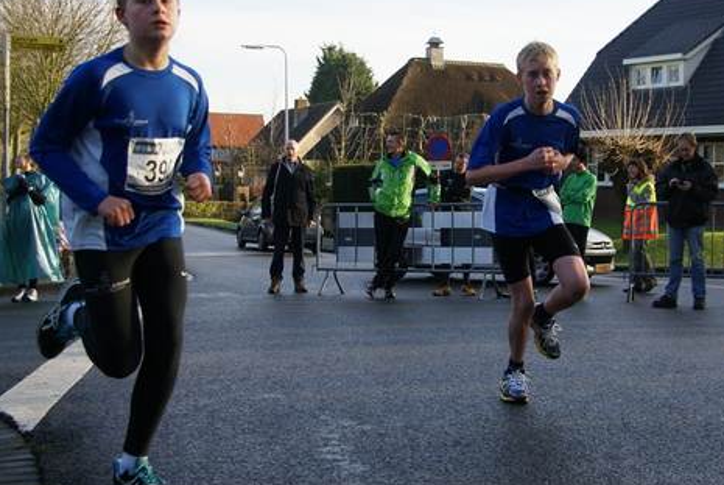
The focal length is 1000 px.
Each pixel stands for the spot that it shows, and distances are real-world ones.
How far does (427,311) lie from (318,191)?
25383 mm

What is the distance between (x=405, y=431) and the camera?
5144 millimetres

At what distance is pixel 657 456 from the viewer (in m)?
4.62

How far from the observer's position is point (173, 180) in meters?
4.07

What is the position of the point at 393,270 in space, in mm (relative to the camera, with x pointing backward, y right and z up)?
(-12323, 386, -346)

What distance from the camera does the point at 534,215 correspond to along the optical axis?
5.76 meters

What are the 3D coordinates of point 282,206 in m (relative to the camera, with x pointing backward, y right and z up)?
(-13.01, -1.03, 0.47)

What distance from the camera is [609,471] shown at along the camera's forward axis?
4368 millimetres

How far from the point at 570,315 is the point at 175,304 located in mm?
7029

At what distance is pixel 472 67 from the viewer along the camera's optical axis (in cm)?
6125

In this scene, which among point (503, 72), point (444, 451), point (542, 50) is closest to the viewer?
point (444, 451)

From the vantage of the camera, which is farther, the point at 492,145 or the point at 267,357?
the point at 267,357

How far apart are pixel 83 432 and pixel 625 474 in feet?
8.87

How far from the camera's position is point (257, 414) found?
556 cm

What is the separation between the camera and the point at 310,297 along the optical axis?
1239 centimetres

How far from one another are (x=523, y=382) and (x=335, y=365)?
1.77 metres

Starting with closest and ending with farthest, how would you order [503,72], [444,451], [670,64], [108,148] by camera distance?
[108,148] < [444,451] < [670,64] < [503,72]

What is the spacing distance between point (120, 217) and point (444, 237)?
1025 centimetres

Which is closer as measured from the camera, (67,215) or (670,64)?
(67,215)

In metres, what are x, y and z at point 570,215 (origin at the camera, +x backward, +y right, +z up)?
(-12.60, 2.66, 0.34)

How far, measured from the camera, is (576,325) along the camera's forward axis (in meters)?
9.49

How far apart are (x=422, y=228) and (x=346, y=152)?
38706mm

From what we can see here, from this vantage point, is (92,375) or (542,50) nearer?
(542,50)
